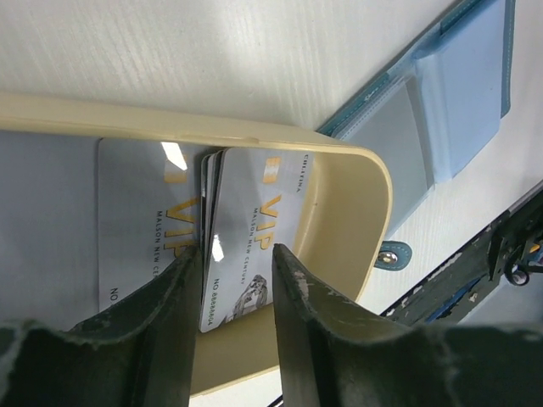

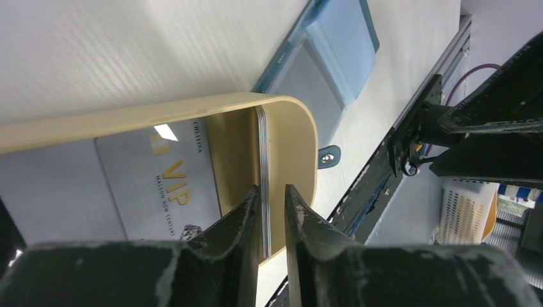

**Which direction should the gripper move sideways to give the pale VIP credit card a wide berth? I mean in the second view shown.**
Right.

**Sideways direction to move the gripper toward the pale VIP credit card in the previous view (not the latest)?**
Left.

